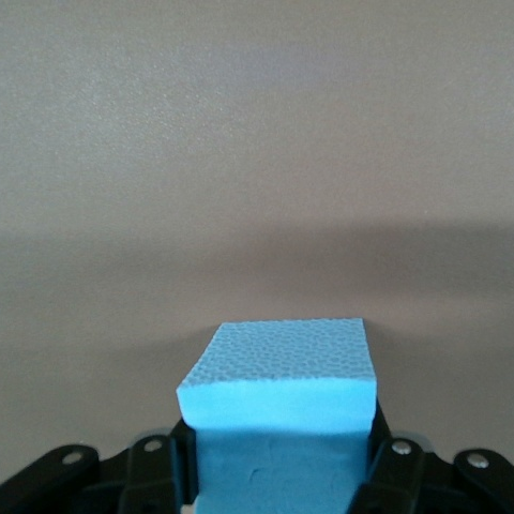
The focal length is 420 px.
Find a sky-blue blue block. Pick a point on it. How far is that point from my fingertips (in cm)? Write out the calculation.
Where the fingertips would meet: at (291, 409), depth ~ 16.4 cm
Sky-blue blue block: at (276, 401), depth ~ 11.5 cm
Ahead = object depth - fingertip depth = 11.5 - 16.4 = -4.9 cm
Right of the fingertips ~ -0.1 cm
Down from the fingertips ~ -2.0 cm
Distance = sqrt(ahead**2 + right**2 + down**2) = sqrt((-4.9)**2 + (-0.1)**2 + (-2.0)**2) = 5.3 cm
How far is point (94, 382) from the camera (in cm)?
17.7
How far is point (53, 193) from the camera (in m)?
0.163
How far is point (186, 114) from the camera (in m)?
0.158
